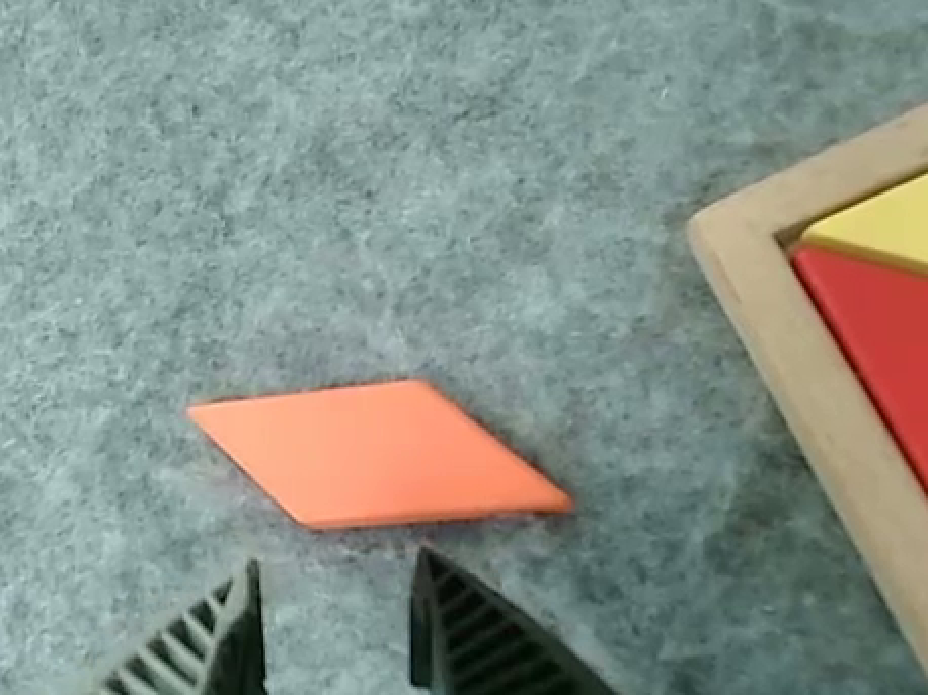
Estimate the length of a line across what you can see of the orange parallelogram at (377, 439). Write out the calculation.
Actual span: about 2.5 cm
Edges: (374, 383), (384, 526)
Apparent span = sqrt((384 - 374)^2 + (526 - 383)^2) = 143 px
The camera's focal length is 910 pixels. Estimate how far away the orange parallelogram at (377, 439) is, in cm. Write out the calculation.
Distance = focal length * actual span / apparent span = 910 * 2.5 / 143 = 15.9 cm
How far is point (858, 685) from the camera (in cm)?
13.5
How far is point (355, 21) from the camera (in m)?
0.188
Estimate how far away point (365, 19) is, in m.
0.187
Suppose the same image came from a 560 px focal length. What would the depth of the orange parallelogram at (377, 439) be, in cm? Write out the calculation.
Distance = focal length * actual span / apparent span = 560 * 2.5 / 143 = 9.8 cm
